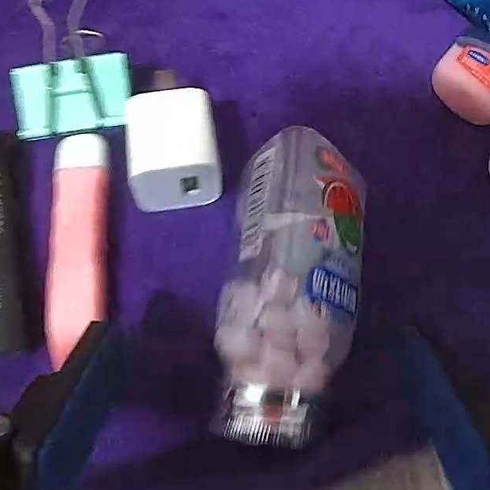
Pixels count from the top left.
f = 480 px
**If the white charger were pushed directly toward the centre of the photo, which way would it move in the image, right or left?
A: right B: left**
A

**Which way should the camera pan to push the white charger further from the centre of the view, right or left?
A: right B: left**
A

